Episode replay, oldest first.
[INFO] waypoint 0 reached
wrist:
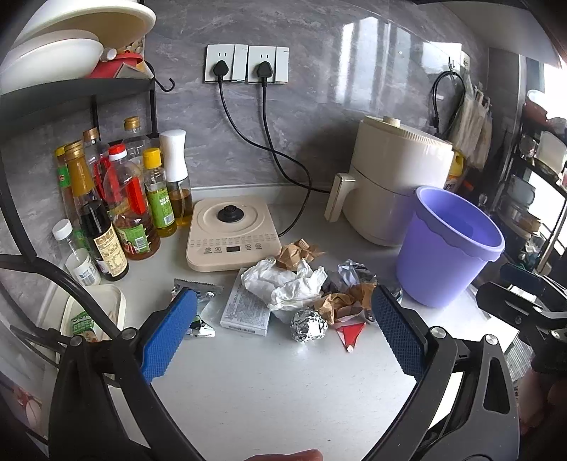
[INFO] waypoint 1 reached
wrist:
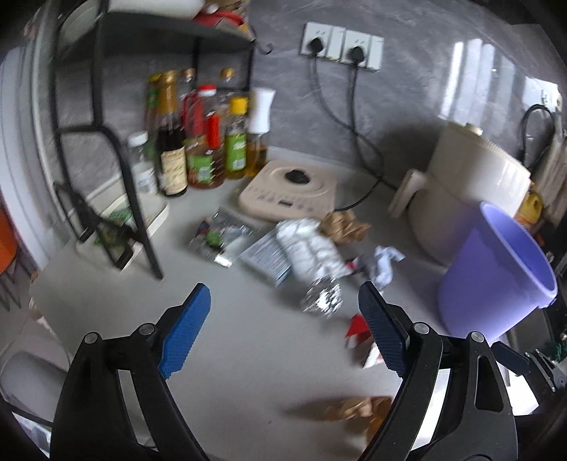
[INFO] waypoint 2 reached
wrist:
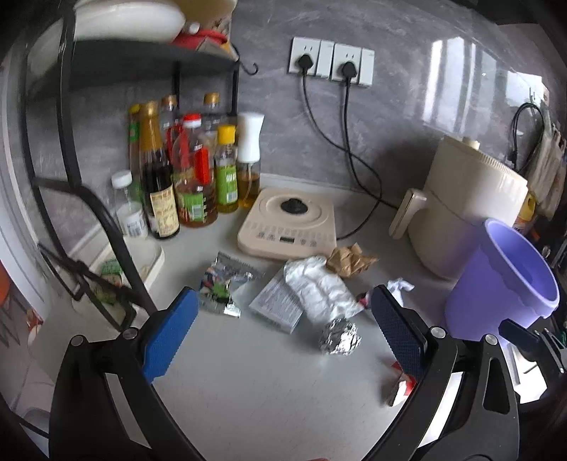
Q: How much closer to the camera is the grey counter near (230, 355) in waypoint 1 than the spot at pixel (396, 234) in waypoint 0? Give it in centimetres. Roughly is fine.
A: 22 centimeters
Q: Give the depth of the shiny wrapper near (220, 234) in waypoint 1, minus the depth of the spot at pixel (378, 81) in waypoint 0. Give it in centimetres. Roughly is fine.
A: -15 centimeters
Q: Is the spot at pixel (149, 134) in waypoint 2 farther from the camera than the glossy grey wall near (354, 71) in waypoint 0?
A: no
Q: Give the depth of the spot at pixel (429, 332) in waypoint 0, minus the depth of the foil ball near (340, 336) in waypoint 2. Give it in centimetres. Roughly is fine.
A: -15 centimeters
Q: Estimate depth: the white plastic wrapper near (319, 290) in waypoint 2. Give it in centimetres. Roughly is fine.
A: approximately 28 centimeters
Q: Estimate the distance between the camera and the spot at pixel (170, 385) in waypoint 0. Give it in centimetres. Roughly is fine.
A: approximately 19 centimeters
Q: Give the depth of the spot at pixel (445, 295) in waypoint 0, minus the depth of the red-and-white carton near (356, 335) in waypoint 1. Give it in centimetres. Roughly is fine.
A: 5 centimeters
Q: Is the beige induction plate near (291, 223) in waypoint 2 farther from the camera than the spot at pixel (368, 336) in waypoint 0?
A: yes
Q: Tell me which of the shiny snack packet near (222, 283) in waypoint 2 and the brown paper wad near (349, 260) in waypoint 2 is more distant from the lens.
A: the brown paper wad
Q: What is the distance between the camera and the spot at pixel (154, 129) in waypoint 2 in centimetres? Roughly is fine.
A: approximately 27 centimeters
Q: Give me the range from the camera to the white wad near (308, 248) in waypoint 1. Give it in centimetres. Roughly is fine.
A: approximately 30 centimeters
